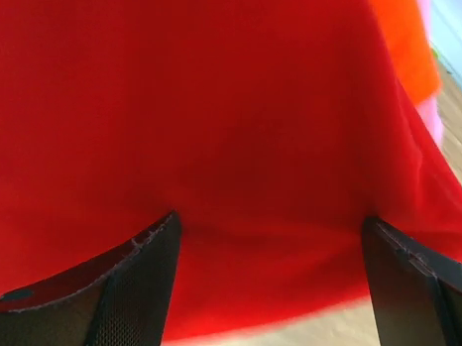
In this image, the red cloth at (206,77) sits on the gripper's left.
